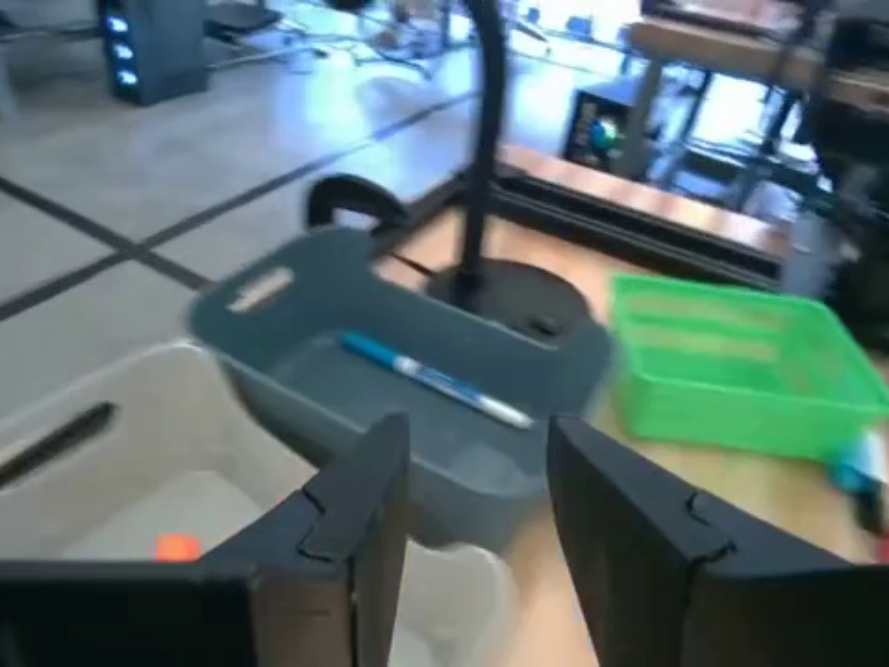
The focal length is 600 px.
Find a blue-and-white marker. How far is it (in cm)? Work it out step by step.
Pixel: (434, 377)
Endpoints: (344, 337), (531, 425)
Apparent span = √((531 − 344)² + (425 − 337)²) = 207 px
Physical span ≈ 13.7 cm
Distance from the camera = focal length × physical span ÷ apparent span = 600 × 13.7 ÷ 207 = 39.7 cm
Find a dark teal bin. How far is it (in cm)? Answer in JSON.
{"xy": [389, 373], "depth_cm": 39.4}
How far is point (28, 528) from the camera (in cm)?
26.7
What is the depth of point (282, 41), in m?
3.896
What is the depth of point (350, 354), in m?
0.404
